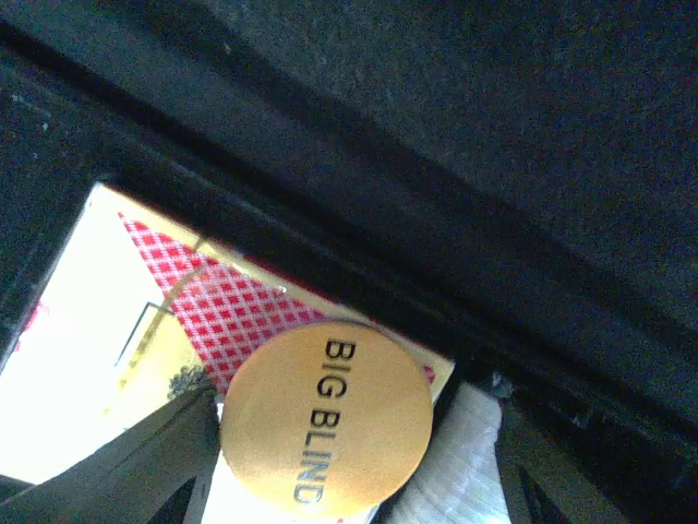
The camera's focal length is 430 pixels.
Locate a red-checked deck and estimate the distance from the camera (centimetres). (Use 'n/a' if it's out of view.)
(x=203, y=299), 9.1 cm
Of the surface at (x=527, y=333) and the surface at (x=96, y=240), which lies nearer to the camera?
surface at (x=96, y=240)
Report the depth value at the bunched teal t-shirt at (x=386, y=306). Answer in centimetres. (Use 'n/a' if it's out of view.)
n/a
